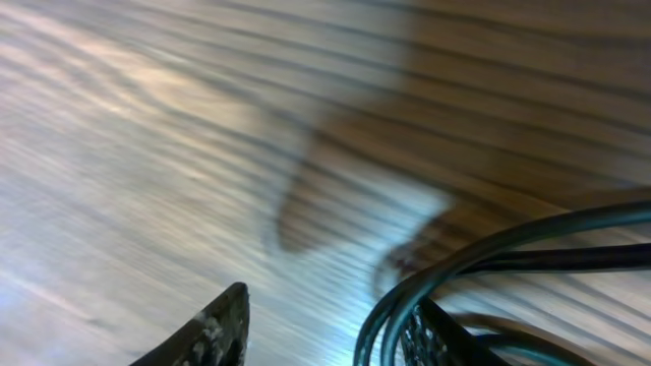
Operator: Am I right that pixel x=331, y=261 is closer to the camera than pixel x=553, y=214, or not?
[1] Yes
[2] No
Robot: [2]
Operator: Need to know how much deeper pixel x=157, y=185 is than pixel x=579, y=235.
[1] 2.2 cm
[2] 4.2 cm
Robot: [2]
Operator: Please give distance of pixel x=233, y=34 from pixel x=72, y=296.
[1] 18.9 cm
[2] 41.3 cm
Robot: [1]
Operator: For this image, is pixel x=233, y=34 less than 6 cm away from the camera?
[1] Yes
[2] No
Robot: [2]
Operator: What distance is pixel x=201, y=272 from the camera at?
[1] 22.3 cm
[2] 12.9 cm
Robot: [2]
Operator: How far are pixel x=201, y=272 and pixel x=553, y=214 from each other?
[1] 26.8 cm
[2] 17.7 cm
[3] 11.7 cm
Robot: [3]
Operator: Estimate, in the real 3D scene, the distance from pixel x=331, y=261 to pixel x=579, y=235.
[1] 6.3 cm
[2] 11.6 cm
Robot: [1]
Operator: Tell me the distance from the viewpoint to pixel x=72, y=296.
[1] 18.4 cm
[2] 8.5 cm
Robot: [1]
